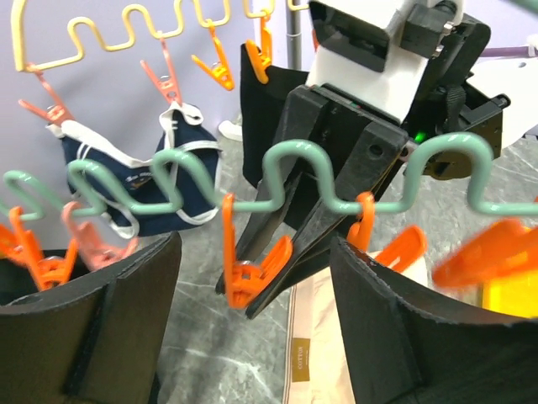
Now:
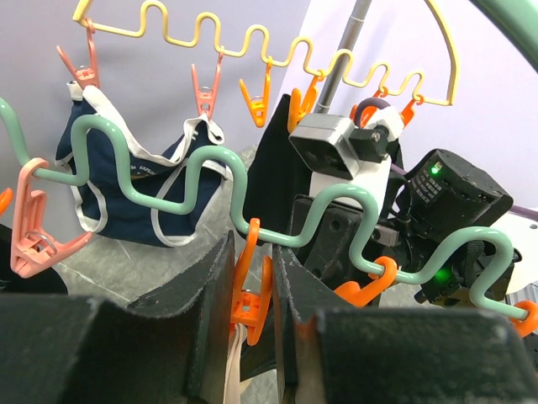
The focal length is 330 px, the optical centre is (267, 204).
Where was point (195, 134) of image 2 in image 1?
[174, 123]
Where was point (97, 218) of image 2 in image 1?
[130, 224]
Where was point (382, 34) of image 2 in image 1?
out of view
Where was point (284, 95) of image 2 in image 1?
[242, 47]
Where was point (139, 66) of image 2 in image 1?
[102, 76]
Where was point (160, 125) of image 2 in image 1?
[148, 120]
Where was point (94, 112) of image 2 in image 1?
[79, 143]
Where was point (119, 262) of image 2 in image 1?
hidden
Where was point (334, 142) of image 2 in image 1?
moved
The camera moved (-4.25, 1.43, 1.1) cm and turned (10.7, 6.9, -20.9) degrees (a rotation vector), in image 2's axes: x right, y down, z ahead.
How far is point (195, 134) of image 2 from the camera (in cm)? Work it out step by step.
Same point in image 1: (174, 123)
Lens distortion: small
Without the rotation = (174, 123) rotated by (-10.7, -6.9, 20.9) degrees = (159, 149)
Shift in x = 159 - 195 = -36 px
Pixels from centre = 159 - 267 = -108 px
Depth = (focal length * move right - pixels from centre * move ahead) / shift = (330 * (-4.25) - (-108) * 1.1) / (-36) = (-1402.5 - (-118.8)) / (-36) = -1283.7 / (-36) = 35.7 cm
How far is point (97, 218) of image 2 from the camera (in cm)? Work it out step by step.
Same point in image 1: (130, 224)
Lens distortion: small
Without the rotation = (130, 224) rotated by (-10.7, -6.9, 20.9) degrees = (69, 227)
Shift in x = 69 - 97 = -28 px
Pixels from centre = 69 - 267 = -198 px
Depth = (focal length * move right - pixels from centre * move ahead) / shift = (330 * (-4.25) - (-198) * 1.1) / (-28) = (-1402.5 - (-217.8)) / (-28) = -1184.7 / (-28) = 42.3 cm
